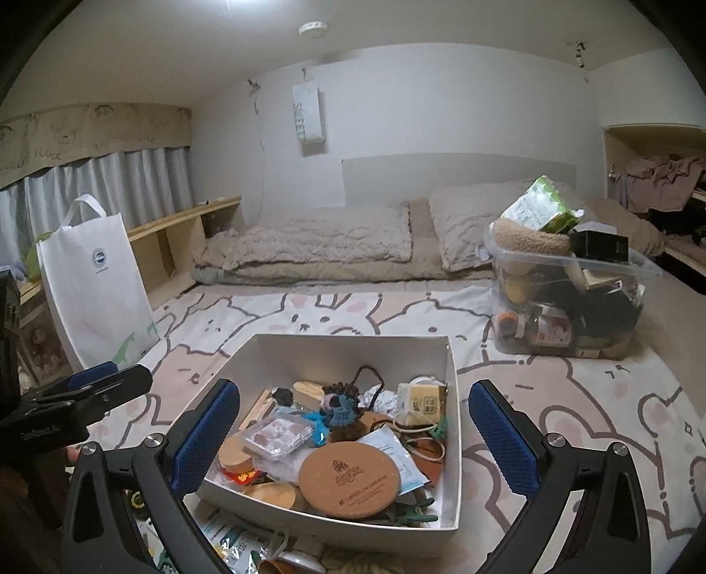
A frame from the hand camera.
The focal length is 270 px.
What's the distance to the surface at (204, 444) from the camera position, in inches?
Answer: 2.9
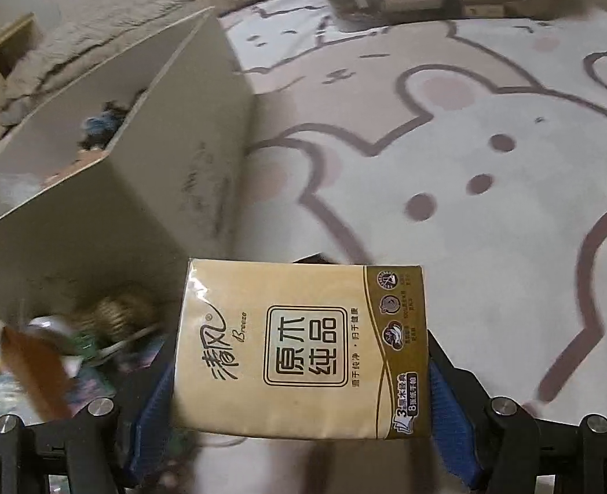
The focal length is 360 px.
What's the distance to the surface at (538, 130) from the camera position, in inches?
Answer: 8.4
